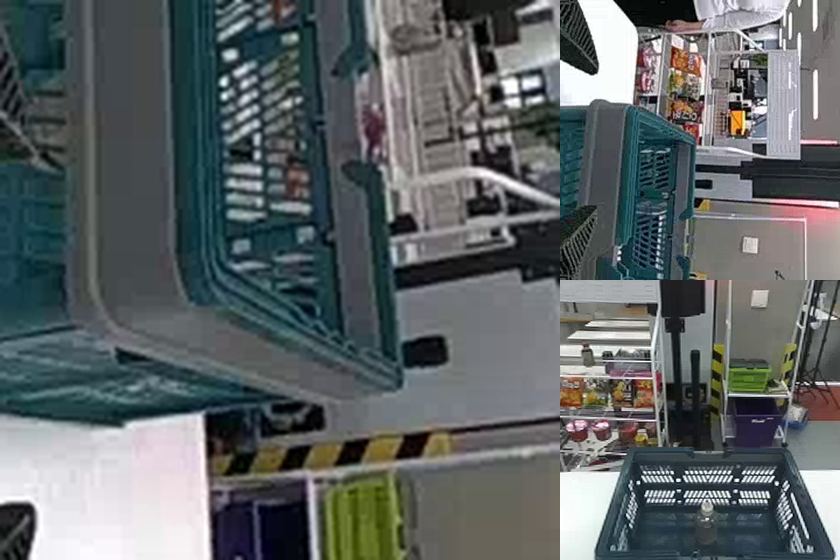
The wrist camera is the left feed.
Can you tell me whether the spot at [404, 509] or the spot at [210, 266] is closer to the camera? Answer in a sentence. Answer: It's the spot at [210, 266].
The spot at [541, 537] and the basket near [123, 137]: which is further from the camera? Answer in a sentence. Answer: That would be the spot at [541, 537].
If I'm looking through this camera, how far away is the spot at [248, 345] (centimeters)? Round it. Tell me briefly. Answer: About 35 cm.
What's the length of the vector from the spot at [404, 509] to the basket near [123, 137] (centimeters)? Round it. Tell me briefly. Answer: Straight line: 191 cm.
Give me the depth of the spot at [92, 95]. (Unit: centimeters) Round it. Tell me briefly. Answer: 31 cm, roughly.
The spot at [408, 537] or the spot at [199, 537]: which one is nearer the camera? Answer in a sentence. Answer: Pretty sure it's the spot at [199, 537].
